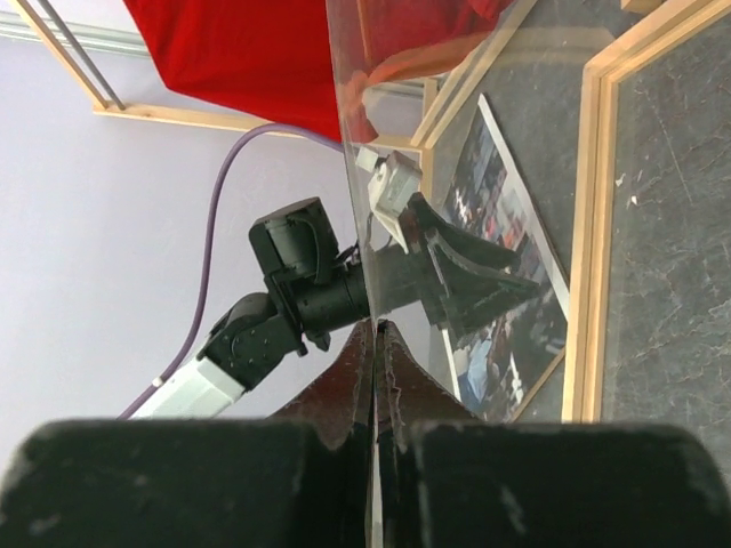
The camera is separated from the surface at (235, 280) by 87.3 cm.
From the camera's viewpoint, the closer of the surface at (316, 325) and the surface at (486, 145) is the surface at (316, 325).
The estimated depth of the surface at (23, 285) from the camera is 82.3 cm.
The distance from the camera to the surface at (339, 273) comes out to 44.0 cm.
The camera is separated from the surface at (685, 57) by 30.9 cm.
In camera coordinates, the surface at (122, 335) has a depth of 83.6 cm.
